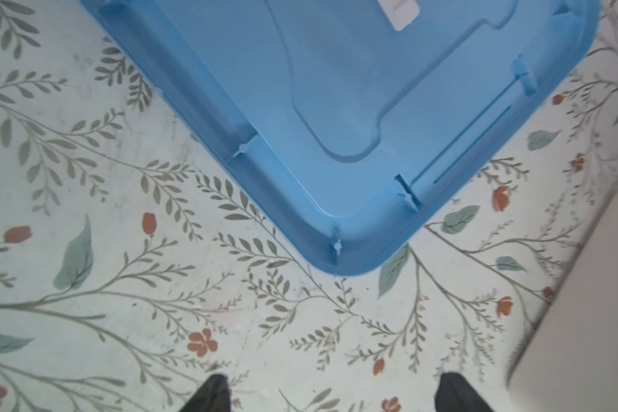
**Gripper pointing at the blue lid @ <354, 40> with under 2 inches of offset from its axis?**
Nope.

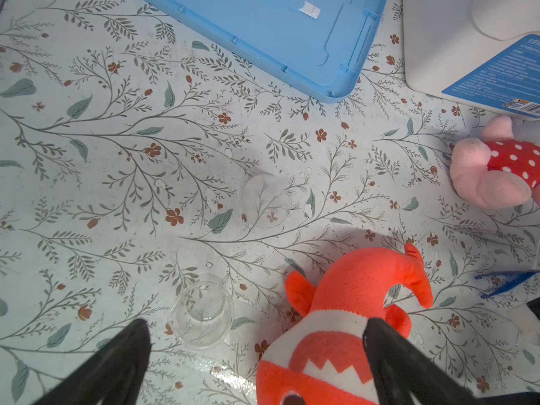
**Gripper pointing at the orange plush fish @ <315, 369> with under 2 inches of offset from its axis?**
Nope.

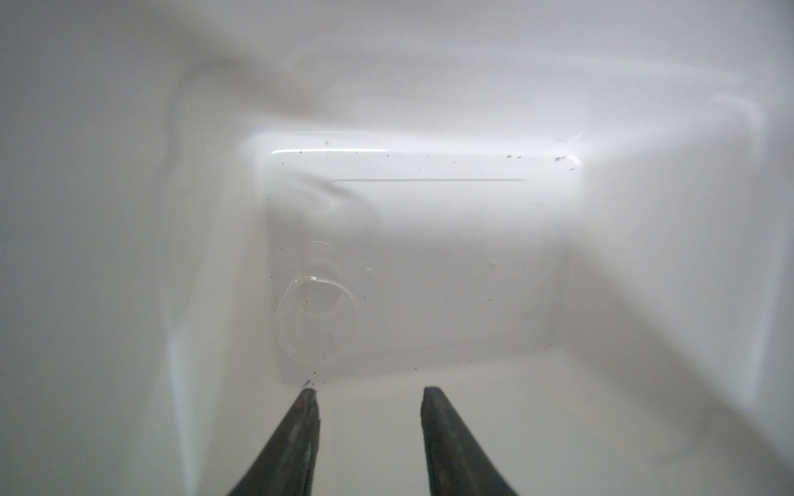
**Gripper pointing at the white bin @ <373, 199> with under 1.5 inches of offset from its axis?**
Yep.

